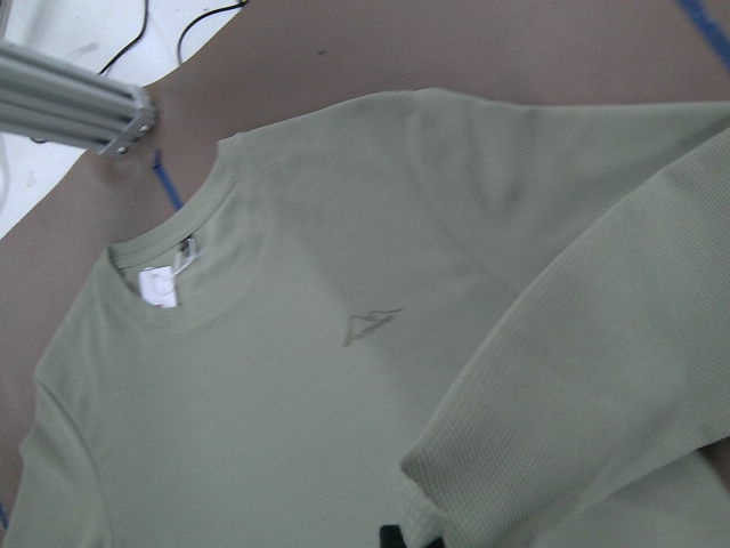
**Question:** What's the distance from my viewpoint to the surface at <70, 297>? Give it in cm.
**Answer:** 54.7 cm

**Question:** Is the surface at <446, 365> farther from the camera than the surface at <241, 387>?
**Answer:** No

**Question:** If I'm looking through this camera, how far away is the surface at <575, 196>? Give it in cm.
**Answer:** 35.2 cm

**Question:** Find the depth of the surface at <493, 46>. Give it in cm.
**Answer:** 37.7 cm

**Question:** How far do you reckon the surface at <370, 385> is from the surface at <446, 365>? Give it in cm.
**Answer:** 6.5 cm

**Question:** What depth would a depth sensor at the camera report for the surface at <532, 146>? Give it in cm.
**Answer:** 36.4 cm

**Question:** What's the depth of the surface at <370, 385> in this frame? Give it in cm.
**Answer:** 41.4 cm

**Question:** Taking depth into account, what's the distance between the surface at <241, 387> and the surface at <70, 297>? Give it in cm.
**Answer:** 22.7 cm

